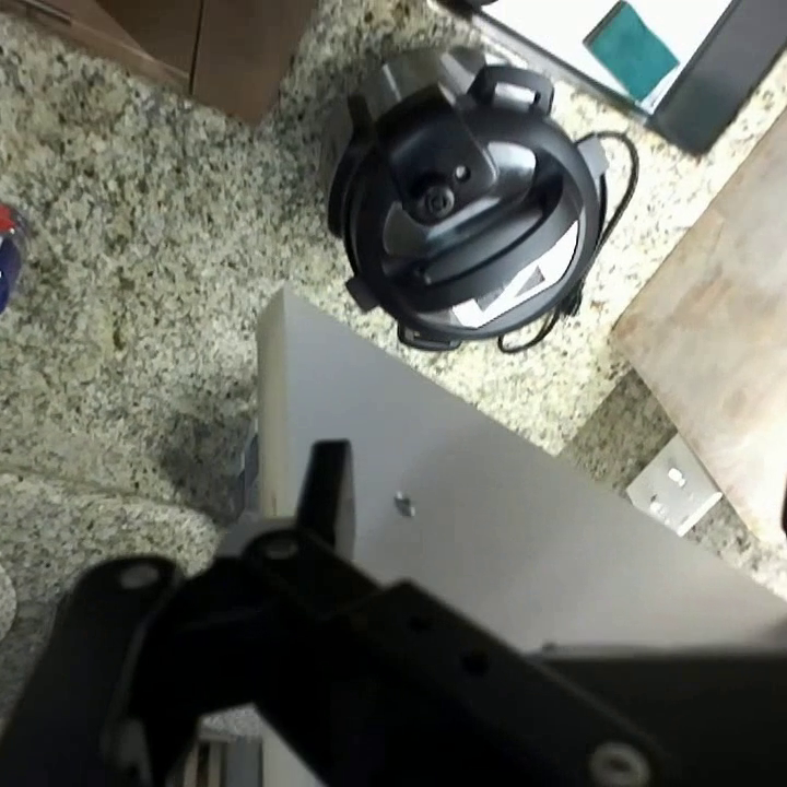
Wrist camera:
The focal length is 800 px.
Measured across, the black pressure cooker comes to 9.8 inches.
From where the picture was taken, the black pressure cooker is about 26.7 inches away.
